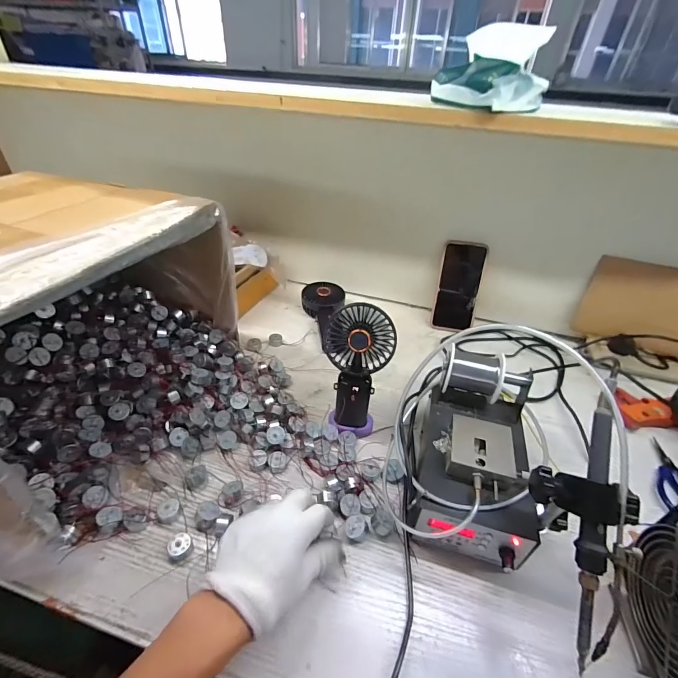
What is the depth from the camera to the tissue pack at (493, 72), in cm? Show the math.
Edge pixels: (431, 81), (549, 82)
Real size across the line of sight ≈ 14.3 cm
Apparent size = √((549 − 431)² + (82 − 81)²) = 118 px
Focal length ≈ 360 px
Distance from the camera = focal length × real size ÷ apparent size = 360 × 14.3 ÷ 118 = 43.6 cm
